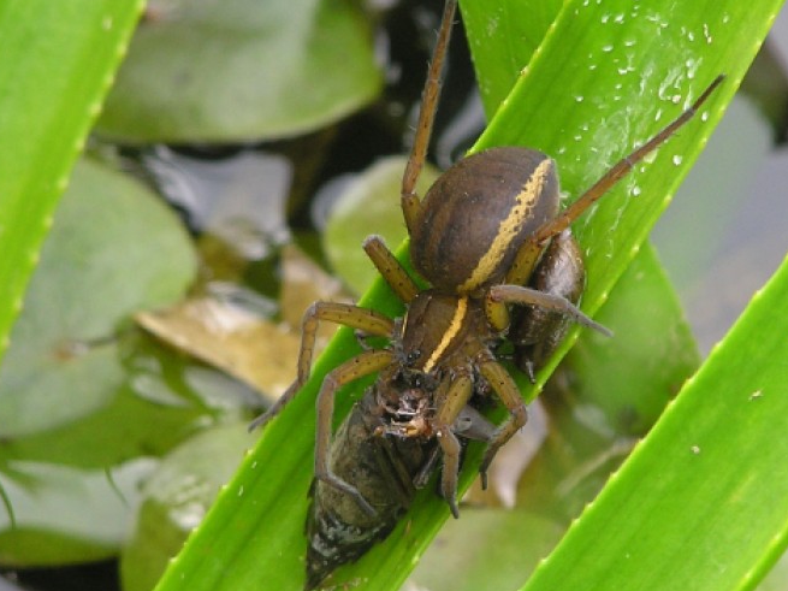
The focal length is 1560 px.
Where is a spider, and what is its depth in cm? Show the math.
Location: (464, 284)
Endpoints: (354, 496), (720, 77)
Size in the image = sqrt((720 - 354)^2 + (496 - 77)^2) = 556 px
True size: about 4.1 cm
Distance = focal length * true size / size in the image = 1560 * 4.1 / 556 = 11.5 cm
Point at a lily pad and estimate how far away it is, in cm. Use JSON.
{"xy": [178, 504], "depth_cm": 13.3}
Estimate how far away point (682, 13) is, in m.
0.105
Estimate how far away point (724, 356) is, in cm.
10.0
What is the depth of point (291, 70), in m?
0.154
